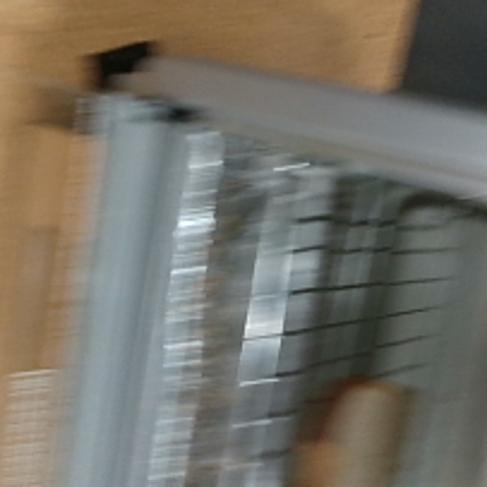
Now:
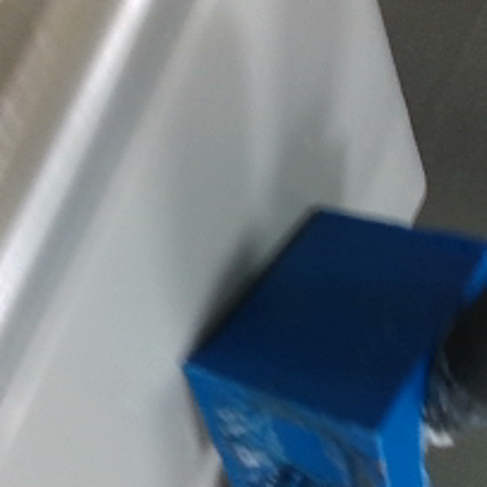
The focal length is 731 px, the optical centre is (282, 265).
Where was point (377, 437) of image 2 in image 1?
out of view
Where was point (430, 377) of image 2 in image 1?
out of view
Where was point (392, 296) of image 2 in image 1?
out of view
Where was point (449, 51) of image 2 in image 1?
out of view
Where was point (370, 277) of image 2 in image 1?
out of view
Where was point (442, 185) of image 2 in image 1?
out of view
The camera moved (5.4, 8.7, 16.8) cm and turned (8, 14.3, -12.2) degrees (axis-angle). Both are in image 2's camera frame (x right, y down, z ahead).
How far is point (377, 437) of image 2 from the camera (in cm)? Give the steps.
Match in image 1: out of view, so can't triangulate
Estimated depth ~ 11.3 cm
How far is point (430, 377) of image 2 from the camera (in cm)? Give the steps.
Match in image 1: out of view, so can't triangulate
Estimated depth ~ 12.2 cm
